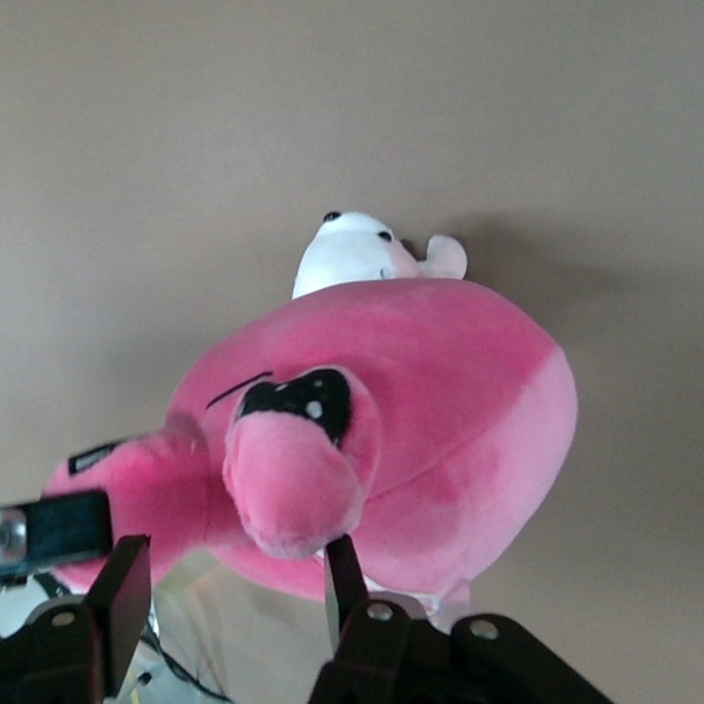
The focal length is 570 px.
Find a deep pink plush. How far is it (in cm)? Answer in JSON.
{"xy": [446, 455], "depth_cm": 23.9}
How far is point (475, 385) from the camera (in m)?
0.254
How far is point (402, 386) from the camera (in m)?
0.244
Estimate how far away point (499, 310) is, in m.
0.285
